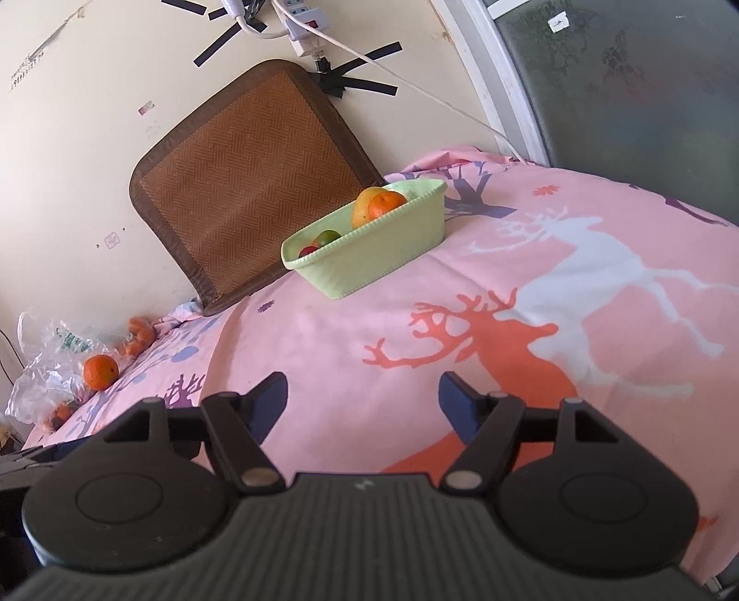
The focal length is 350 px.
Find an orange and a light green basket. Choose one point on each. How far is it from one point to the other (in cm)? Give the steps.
Orange: at (101, 368), depth ≈ 46.2 cm
Light green basket: at (370, 251), depth ≈ 30.6 cm
Difference across the image ≈ 48.5 cm
Depth difference = 46.2 − 30.6 = 15.6 cm
Straight-line distance = √(difference across the image² + depth difference²) = √(48.5² + 15.6²) = 50.9 cm
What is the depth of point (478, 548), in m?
0.038
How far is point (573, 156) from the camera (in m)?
0.439
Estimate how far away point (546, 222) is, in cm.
26.5
